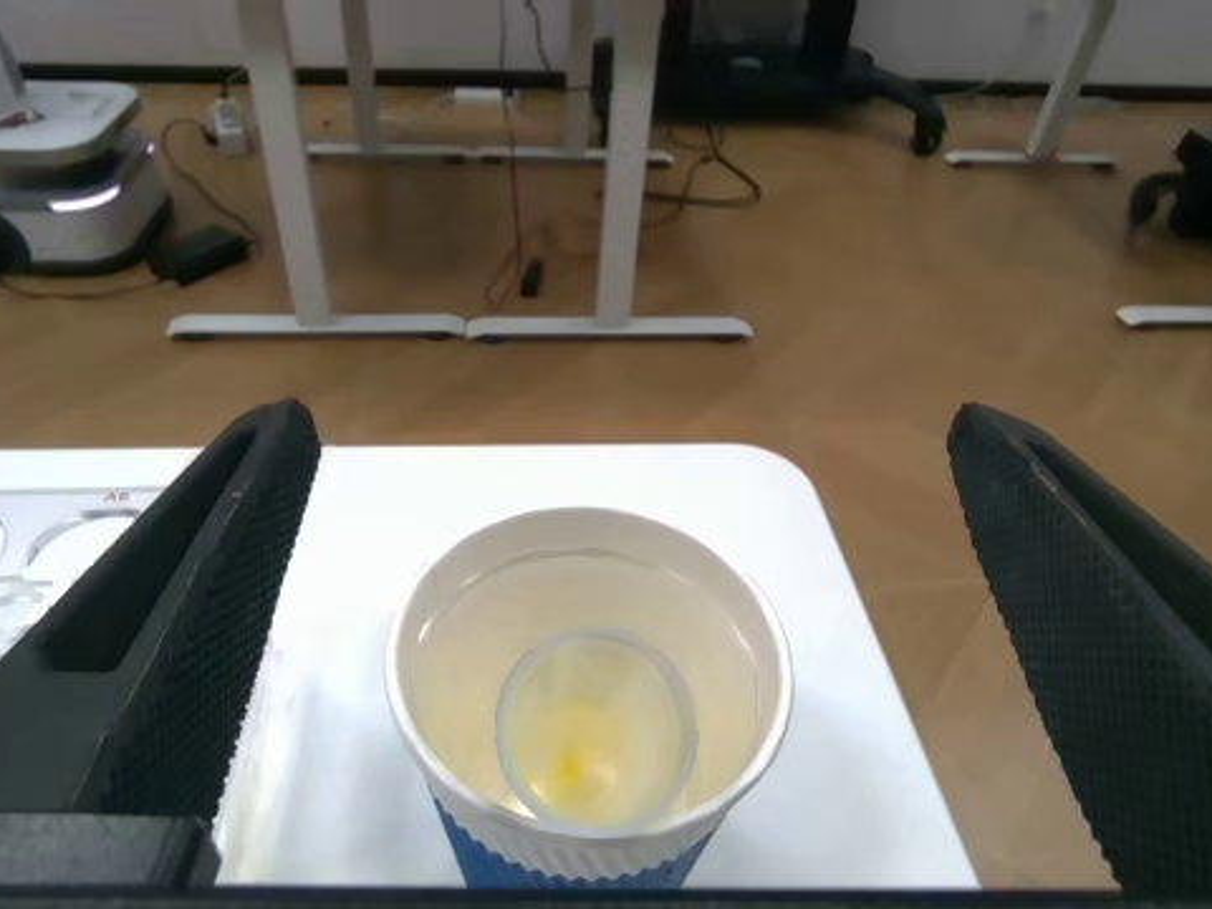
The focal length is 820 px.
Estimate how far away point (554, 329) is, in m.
1.672
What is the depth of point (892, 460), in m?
1.445
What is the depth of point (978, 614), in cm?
117.8
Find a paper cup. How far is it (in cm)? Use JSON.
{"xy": [574, 569], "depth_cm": 18.3}
